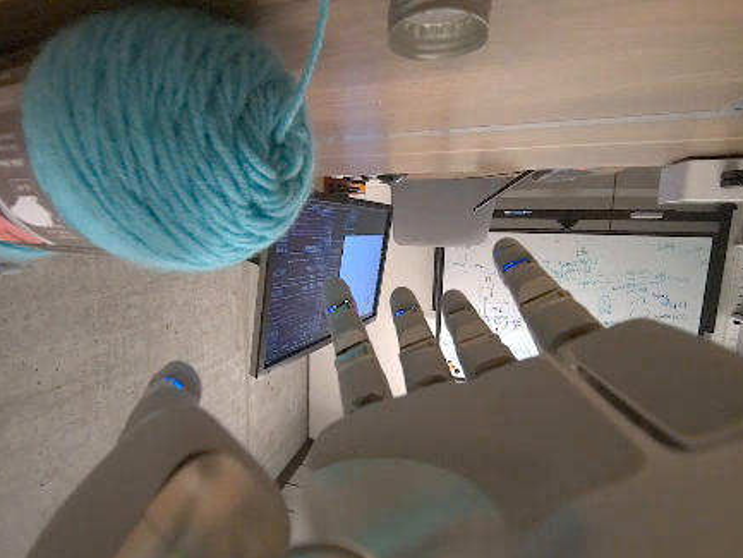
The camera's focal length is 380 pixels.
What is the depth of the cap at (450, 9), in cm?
13.2
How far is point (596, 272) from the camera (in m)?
1.822
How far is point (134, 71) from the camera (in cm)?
12.8
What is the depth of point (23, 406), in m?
1.003
